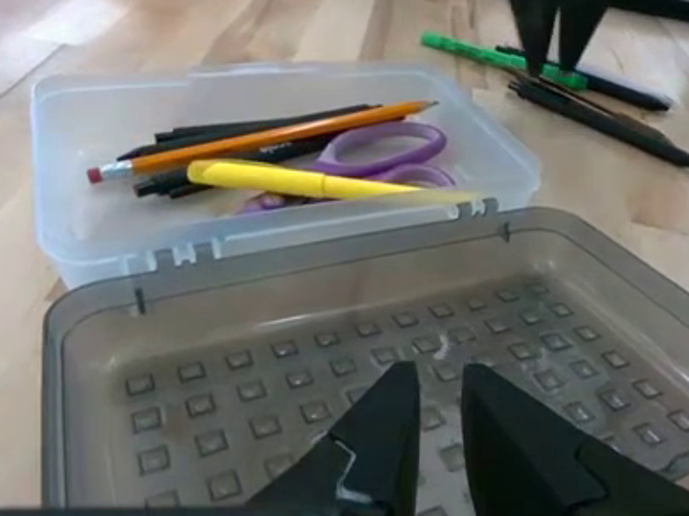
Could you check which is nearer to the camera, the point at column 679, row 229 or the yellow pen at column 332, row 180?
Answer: yellow pen at column 332, row 180
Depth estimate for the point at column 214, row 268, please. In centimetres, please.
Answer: 20.9
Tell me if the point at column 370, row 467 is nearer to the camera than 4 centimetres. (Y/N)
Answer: N.
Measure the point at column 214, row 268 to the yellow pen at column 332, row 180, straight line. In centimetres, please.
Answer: 8.1
